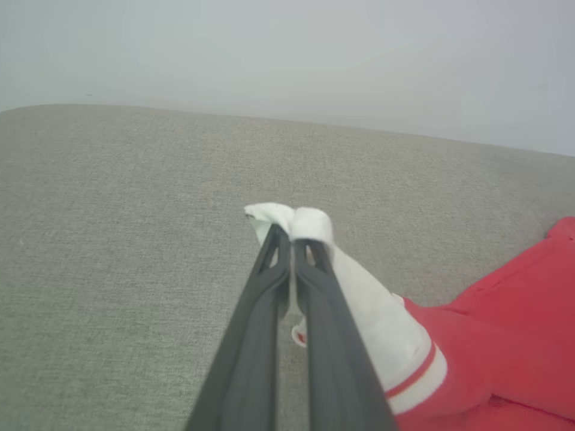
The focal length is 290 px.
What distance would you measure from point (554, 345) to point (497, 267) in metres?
0.078

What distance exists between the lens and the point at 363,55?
522 millimetres

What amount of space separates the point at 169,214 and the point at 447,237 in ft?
0.855

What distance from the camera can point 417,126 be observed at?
24.38 inches

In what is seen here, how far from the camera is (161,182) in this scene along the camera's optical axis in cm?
29.5

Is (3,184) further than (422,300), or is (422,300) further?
(3,184)

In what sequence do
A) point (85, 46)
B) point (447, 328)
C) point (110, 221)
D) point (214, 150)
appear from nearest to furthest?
point (447, 328), point (110, 221), point (214, 150), point (85, 46)

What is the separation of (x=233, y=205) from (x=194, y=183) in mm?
51

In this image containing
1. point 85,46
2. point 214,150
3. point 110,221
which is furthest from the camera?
point 85,46

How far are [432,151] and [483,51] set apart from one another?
0.291 meters

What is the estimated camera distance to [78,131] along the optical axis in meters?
0.358

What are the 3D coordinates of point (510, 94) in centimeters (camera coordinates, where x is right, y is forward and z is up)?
(46.9, 57.0, 25.5)

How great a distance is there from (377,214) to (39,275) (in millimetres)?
280

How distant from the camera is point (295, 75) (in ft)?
1.792

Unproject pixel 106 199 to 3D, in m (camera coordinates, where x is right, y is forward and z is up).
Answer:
(-0.164, 0.273, 0.015)

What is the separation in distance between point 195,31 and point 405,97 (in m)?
0.412

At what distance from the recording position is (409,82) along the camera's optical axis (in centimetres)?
55.4

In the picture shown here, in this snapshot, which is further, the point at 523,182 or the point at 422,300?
the point at 523,182

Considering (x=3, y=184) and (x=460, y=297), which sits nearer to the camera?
(x=460, y=297)

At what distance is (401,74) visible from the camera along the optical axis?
1.786ft

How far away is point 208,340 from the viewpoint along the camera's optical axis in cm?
19.6

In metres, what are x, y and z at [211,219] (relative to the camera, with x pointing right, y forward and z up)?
(-0.067, 0.264, -0.004)

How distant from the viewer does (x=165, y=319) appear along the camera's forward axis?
202mm
